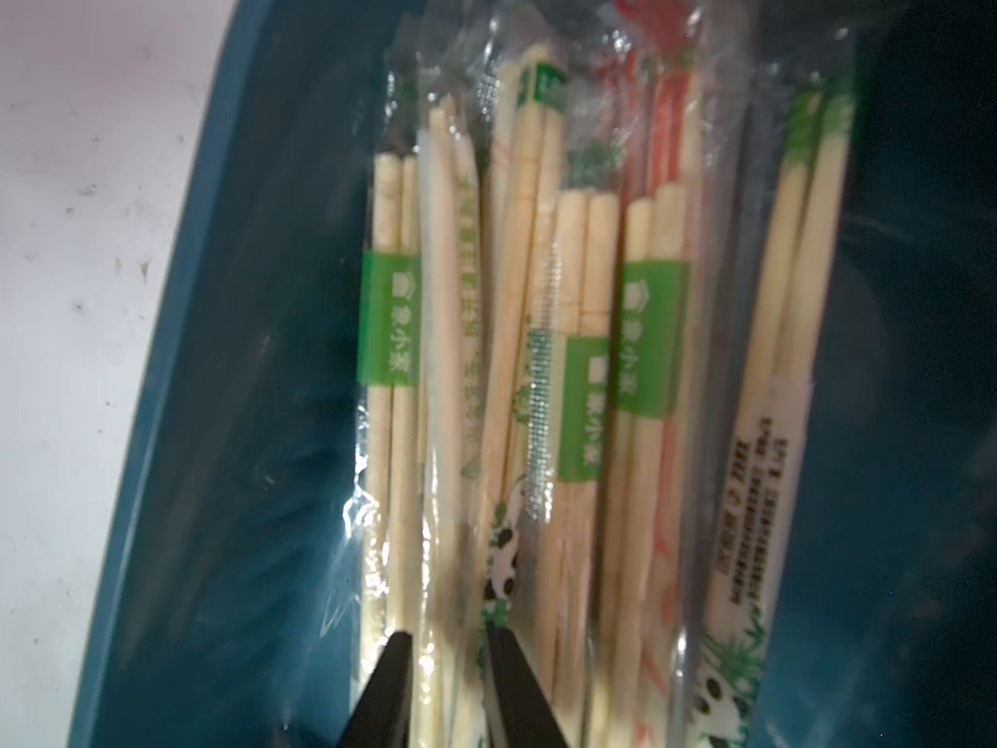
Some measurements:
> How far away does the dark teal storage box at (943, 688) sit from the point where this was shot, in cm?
around 9.8 cm
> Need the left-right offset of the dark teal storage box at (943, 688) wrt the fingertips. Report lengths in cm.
right by 10.4 cm
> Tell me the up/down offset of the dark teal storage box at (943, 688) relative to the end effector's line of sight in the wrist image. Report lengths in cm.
down by 0.8 cm
